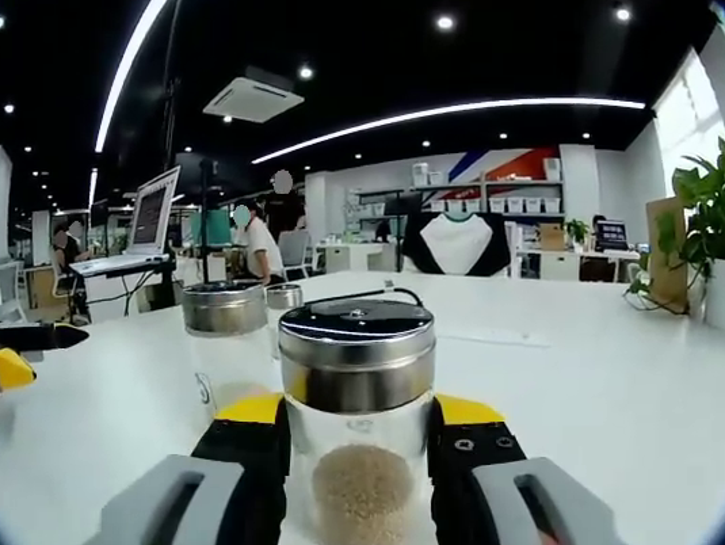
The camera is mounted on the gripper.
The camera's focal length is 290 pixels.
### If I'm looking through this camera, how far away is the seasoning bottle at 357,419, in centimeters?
From the lens, the seasoning bottle at 357,419 is about 7.4 centimeters away.

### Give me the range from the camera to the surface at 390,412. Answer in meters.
Relative to the camera, the surface at 390,412 sits at a depth of 0.076 meters.

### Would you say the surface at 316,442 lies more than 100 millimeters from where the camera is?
no

